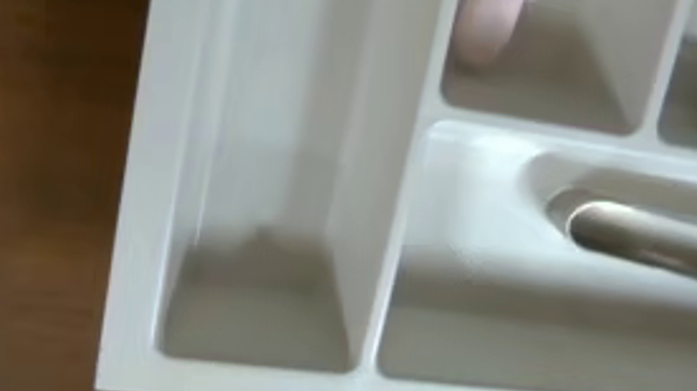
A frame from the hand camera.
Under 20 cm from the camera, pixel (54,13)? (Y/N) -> N
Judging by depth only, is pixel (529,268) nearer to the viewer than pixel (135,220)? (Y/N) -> N
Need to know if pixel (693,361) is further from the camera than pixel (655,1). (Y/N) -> Y
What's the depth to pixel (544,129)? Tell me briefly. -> Maybe 28.5 cm.
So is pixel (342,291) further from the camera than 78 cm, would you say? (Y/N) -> N
